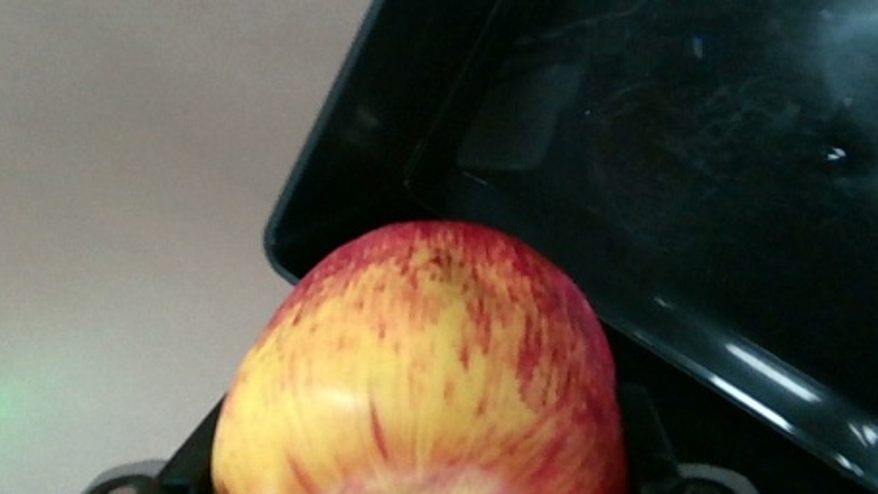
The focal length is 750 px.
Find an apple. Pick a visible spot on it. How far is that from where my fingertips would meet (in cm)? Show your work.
Where the fingertips would meet: pixel (437, 437), depth ≈ 16.4 cm
Apple: pixel (421, 440), depth ≈ 10.5 cm
Forward = object depth − fingertip depth = 10.5 − 16.4 = -5.9 cm
Right of the fingertips ≈ 0.1 cm
Down from the fingertips ≈ -2.2 cm
Distance = √(forward² + right² + down²) = √((-5.9)² + 0.1² + (-2.2)²) = 6.3 cm
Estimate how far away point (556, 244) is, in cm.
33.3
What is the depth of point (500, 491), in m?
0.108
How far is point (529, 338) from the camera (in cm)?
11.7
